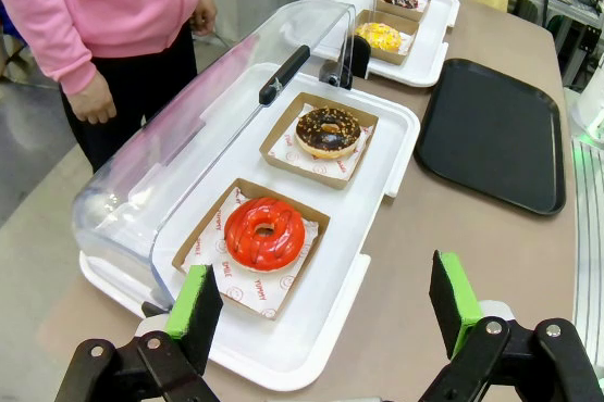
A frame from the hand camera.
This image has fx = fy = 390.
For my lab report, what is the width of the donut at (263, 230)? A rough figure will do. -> 0.09 metres or so.
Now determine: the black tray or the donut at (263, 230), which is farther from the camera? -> That's the black tray.
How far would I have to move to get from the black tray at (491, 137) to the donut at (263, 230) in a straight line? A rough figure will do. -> About 0.42 metres apart.
